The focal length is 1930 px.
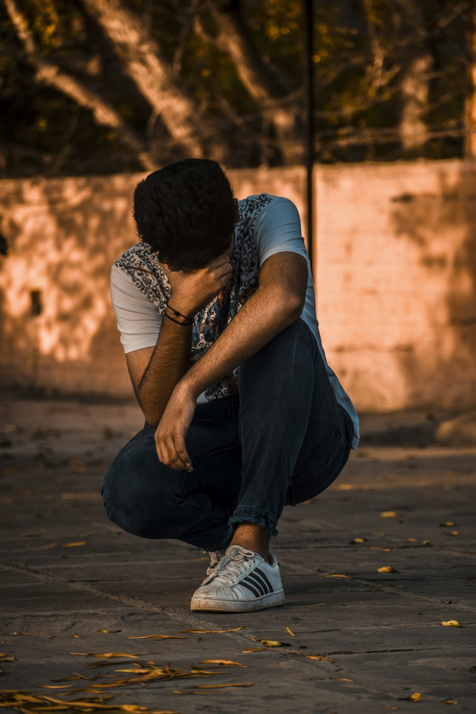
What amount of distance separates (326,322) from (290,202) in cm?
1309

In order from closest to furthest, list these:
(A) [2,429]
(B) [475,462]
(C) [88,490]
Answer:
(C) [88,490], (B) [475,462], (A) [2,429]

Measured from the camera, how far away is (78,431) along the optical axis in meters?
16.3

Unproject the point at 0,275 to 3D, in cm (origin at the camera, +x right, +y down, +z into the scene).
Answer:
(-288, -99, 2339)

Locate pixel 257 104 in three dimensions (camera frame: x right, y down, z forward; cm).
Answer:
(25, -331, 2528)

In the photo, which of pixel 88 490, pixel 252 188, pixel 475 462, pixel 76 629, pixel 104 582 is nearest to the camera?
pixel 76 629

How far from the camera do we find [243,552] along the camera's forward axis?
5.16m

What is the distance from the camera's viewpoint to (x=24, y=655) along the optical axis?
4.35m

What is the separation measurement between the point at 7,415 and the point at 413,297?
4.14m

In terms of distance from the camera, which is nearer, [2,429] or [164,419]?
[164,419]

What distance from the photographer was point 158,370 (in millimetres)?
5374

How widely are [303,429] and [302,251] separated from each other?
0.55 meters

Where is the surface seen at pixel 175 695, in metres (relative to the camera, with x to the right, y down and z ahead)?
(-0.12, 0.66, 3.78)

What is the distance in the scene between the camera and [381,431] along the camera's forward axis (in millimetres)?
15517

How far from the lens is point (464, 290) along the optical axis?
58.0 feet

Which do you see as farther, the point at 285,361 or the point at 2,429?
the point at 2,429

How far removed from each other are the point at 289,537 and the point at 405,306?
35.0ft

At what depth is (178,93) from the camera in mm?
22493

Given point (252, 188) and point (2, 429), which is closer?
point (2, 429)

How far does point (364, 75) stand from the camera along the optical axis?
2929 centimetres

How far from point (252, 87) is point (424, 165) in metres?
6.05

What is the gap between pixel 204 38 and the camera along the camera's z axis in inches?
958

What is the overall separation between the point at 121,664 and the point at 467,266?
13.8 m
